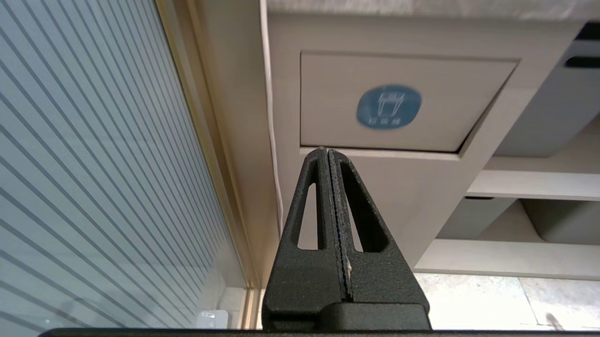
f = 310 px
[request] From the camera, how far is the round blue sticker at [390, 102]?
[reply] Maybe 18.5 in.
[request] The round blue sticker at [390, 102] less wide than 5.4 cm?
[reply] no
